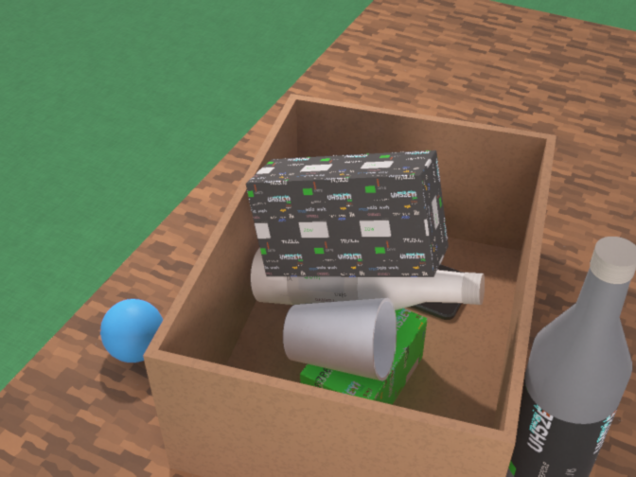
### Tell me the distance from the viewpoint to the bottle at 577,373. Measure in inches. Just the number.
24.3

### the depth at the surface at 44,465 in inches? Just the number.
31.0

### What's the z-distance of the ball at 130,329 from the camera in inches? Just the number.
32.9

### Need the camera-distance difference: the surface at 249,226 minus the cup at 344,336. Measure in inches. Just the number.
4.5

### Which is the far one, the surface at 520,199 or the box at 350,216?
surface at 520,199

